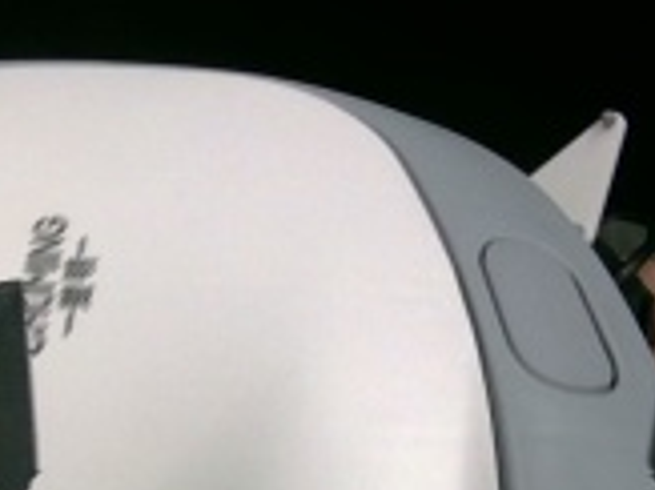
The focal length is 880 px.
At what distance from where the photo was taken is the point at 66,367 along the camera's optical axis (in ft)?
0.492

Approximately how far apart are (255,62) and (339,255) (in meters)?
1.326

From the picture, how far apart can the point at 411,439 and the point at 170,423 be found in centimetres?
4.1

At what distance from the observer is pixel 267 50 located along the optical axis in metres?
1.441

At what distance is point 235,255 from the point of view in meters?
0.175

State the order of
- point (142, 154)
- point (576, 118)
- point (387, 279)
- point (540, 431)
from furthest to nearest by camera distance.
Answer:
point (576, 118), point (142, 154), point (387, 279), point (540, 431)

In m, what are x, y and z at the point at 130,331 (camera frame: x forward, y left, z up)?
(0.157, 0.036, -0.016)

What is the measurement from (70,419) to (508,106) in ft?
4.341

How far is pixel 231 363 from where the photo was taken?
0.509ft

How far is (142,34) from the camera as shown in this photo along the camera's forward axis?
148.3 centimetres

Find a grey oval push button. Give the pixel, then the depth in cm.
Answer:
(544, 315), 17.2 cm

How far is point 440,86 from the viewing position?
1409 millimetres

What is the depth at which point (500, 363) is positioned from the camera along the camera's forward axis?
159 mm

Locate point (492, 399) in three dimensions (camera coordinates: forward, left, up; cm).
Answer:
(15.4, -2.9, -2.7)

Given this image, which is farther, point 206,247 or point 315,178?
point 315,178

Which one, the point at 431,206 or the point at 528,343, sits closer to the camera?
the point at 528,343

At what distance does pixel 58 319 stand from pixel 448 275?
7.6cm

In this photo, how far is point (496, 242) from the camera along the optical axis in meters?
0.186
